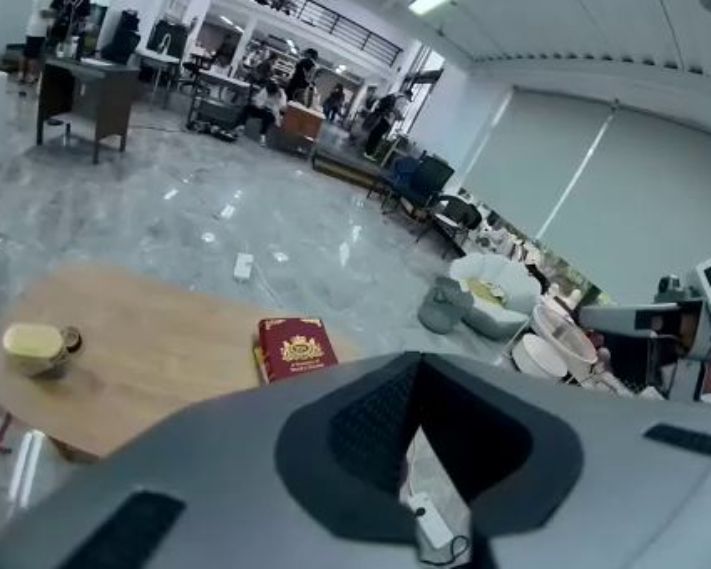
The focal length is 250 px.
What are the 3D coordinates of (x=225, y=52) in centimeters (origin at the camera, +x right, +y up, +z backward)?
(-260.2, 383.9, -323.1)

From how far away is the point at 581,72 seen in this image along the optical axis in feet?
4.318

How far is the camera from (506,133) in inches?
103.31

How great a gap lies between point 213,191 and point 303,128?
2.043 metres

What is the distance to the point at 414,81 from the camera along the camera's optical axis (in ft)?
16.737

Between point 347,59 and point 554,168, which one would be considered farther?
point 347,59

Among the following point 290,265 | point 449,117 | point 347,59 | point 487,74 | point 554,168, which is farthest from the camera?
point 347,59

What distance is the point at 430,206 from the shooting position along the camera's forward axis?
9.556ft

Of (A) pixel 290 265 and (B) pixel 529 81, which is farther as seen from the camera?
(B) pixel 529 81

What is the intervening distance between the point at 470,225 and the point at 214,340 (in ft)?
9.527

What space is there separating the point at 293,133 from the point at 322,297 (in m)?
2.937

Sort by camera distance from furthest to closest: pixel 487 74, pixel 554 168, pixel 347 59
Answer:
pixel 347 59
pixel 487 74
pixel 554 168

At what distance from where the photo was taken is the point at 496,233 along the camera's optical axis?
2.517m

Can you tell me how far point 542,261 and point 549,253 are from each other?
125mm

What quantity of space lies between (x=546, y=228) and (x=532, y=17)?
2.343 meters

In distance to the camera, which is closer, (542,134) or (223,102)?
(542,134)

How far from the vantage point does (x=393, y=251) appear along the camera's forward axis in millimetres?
2425

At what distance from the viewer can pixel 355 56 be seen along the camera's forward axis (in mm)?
4679

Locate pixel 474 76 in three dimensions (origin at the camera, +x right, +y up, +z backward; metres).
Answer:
(1.926, 3.625, -3.101)

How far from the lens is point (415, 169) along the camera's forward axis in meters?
2.950

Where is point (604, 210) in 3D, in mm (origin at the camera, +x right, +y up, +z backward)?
(2270, 599, -1531)

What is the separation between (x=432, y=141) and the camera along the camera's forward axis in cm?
399.7

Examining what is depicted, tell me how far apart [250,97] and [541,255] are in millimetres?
4593
